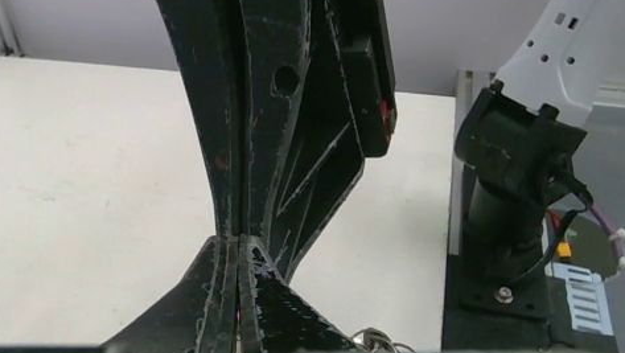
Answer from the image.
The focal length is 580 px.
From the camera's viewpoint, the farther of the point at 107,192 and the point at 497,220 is the point at 107,192.
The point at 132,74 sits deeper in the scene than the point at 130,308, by 31.4cm.
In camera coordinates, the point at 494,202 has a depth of 50.6cm.
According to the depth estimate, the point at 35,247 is 53.8cm from the camera.
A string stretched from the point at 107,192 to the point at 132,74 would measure 25.7cm.
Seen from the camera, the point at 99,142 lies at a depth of 67.2cm.
